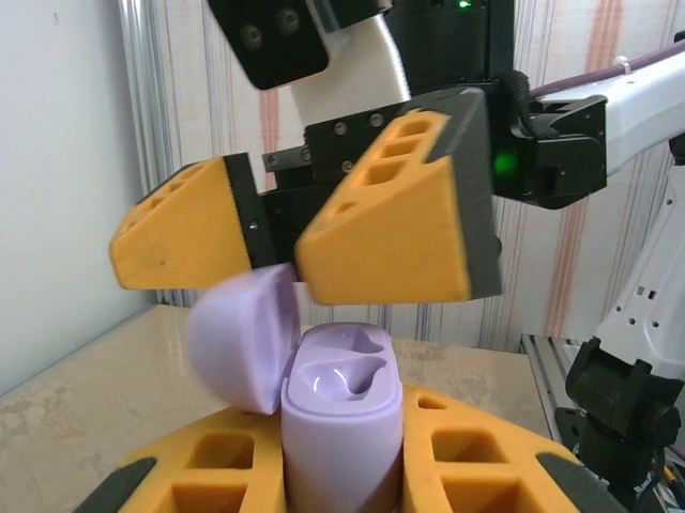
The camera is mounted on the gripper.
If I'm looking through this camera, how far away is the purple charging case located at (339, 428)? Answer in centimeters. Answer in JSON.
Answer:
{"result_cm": 6}
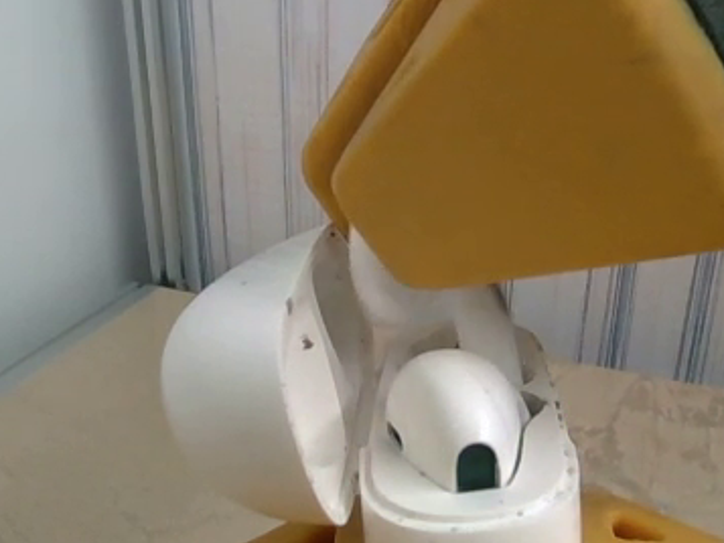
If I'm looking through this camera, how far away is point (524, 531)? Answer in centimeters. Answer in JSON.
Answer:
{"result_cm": 7}
